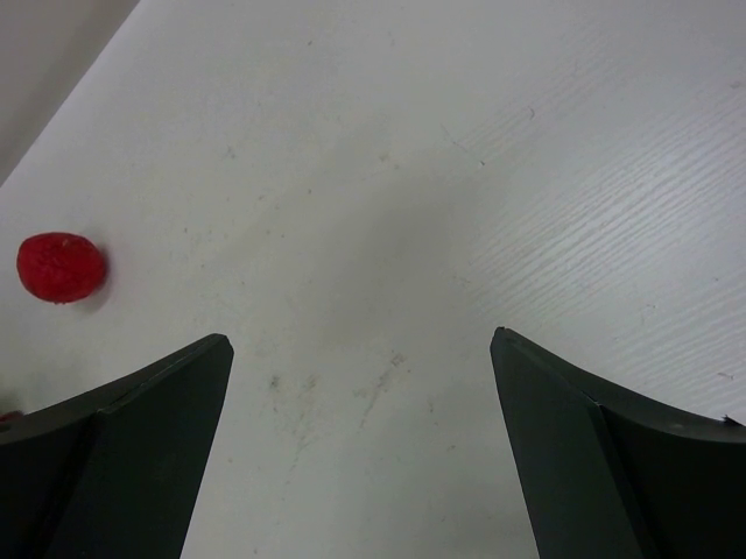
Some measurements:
<question>I want to know the distance between the gripper fingertips and the red fruit at pixel 61,264.</question>
<answer>About 366 millimetres straight-line.</answer>
